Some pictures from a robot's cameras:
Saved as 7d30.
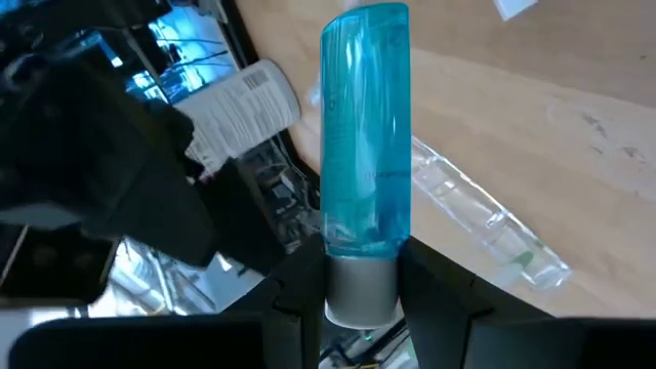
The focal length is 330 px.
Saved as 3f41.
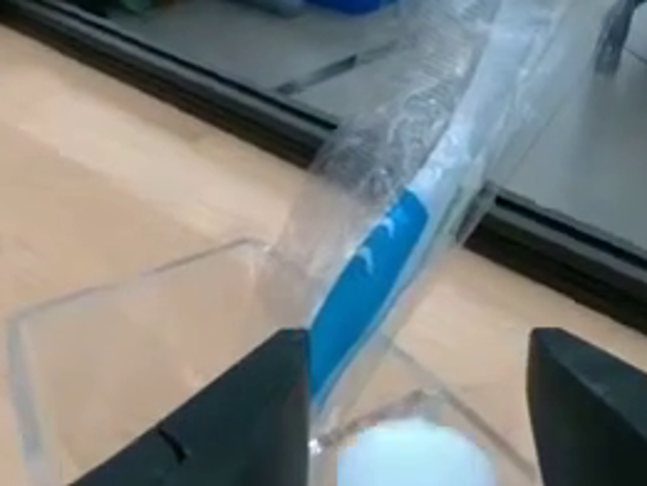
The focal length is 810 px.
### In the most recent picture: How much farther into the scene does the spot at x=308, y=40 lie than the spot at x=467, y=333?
242.1 centimetres

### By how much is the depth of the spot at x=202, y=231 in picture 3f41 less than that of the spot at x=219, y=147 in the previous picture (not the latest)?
13.4 centimetres

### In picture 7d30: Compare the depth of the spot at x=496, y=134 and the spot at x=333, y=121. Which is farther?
The spot at x=496, y=134

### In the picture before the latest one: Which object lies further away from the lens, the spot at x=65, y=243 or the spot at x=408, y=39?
The spot at x=65, y=243

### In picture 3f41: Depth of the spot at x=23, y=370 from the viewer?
25.1 centimetres

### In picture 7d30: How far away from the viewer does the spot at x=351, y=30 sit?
8.7 centimetres

